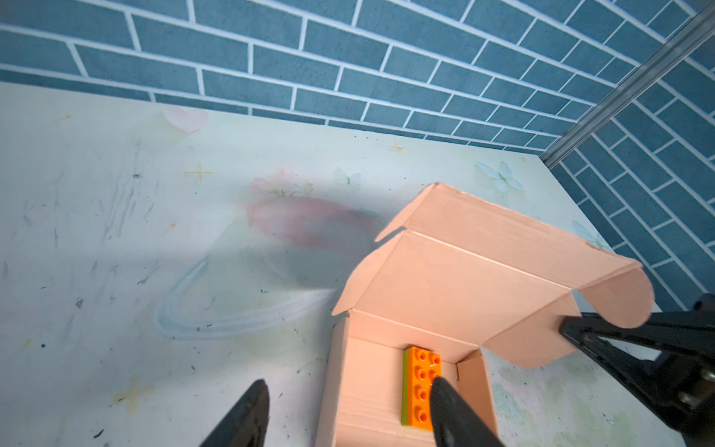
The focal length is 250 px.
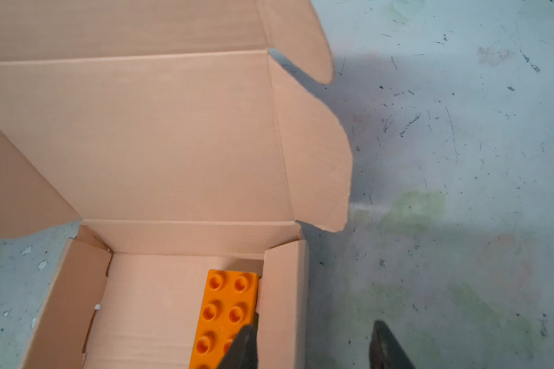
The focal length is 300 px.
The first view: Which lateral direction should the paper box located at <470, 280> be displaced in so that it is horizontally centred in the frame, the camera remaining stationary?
left
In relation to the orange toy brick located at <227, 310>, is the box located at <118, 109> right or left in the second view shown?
left
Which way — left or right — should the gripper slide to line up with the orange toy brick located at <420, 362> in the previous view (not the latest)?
right
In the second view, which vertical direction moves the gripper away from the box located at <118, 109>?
down
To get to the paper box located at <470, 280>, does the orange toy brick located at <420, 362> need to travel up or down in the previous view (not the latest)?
up
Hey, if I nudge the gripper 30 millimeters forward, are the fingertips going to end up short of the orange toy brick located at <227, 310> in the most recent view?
yes
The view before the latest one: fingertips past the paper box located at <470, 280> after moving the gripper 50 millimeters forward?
no
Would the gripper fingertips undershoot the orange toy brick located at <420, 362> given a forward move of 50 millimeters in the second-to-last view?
yes
